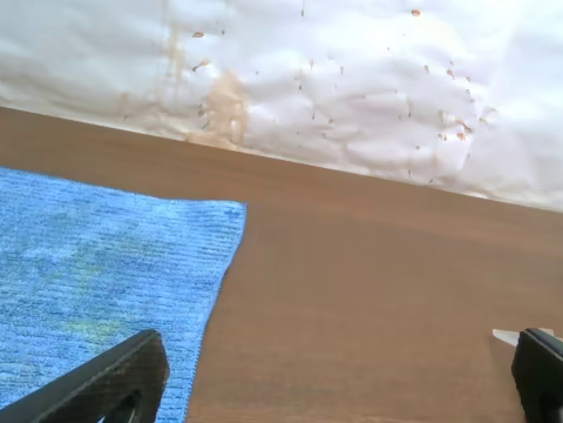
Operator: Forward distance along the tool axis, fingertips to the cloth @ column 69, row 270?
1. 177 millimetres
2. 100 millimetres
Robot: 1
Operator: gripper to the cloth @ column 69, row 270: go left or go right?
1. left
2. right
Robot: 1
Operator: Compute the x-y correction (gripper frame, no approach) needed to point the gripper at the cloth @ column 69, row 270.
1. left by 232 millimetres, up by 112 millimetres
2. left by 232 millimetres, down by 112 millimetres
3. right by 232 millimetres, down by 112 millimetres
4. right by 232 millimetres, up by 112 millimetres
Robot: 2
